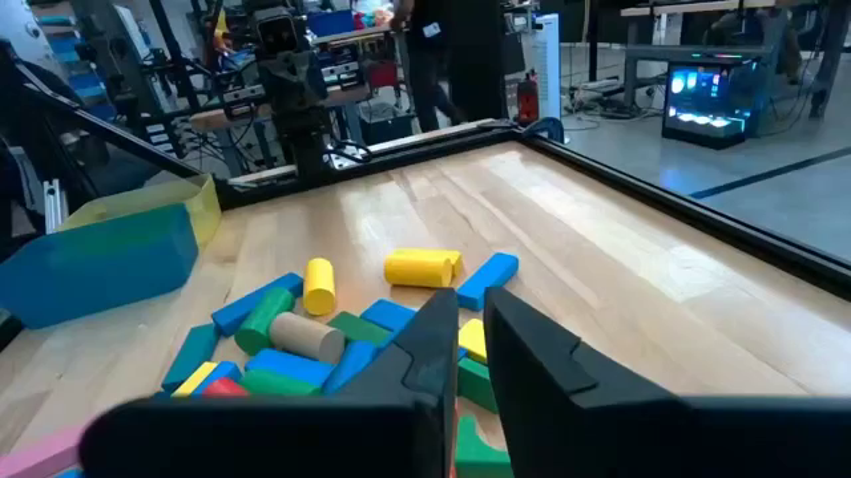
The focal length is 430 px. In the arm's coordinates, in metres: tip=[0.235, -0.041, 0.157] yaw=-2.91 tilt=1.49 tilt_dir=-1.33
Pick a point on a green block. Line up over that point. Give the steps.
Green block: at (474, 376)
Going straight down, the gripper lands: below the picture
Offset right in the picture ≈ -0.001 m
Offset up in the picture ≈ 0.123 m
Picture right, in the arm's axes = (cos(yaw), sin(yaw)) = (cos(-2.91), sin(-2.91)) = (-0.973, -0.230)
Picture up, in the arm's axes = (-sin(yaw), cos(yaw)) = (0.230, -0.973)
Move = offset right * picture right + offset up * picture up = -0.001 * (-0.973, -0.230) + 0.123 * (0.230, -0.973) = (0.029, -0.119) m
Target = tip + move = (0.235, -0.041) + (0.029, -0.119) = (0.264, -0.160) m
Distance to move = sqrt(0.029^2 + (-0.119)^2) = 0.122 m
Lined up before moving (within 0.02 m)? 0.122 >= 0.02, so no
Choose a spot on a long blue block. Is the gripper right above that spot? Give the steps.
Long blue block: at (362, 351)
Going straight down, the gripper lands: below the picture
Offset right in the picture ≈ -0.077 m
Offset up in the picture ≈ 0.156 m
Picture right, in the arm's axes = (cos(yaw), sin(yaw)) = (cos(-2.91), sin(-2.91)) = (-0.973, -0.230)
Picture up, in the arm's axes = (-sin(yaw), cos(yaw)) = (0.230, -0.973)
Move = offset right * picture right + offset up * picture up = -0.077 * (-0.973, -0.230) + 0.156 * (0.230, -0.973) = (0.111, -0.134) m
Target = tip + move = (0.235, -0.041) + (0.111, -0.134) = (0.346, -0.175) m
Distance to move = sqrt(0.111^2 + (-0.134)^2) = 0.174 m
Lined up (within 0.02 m)? 0.174 >= 0.02, so no
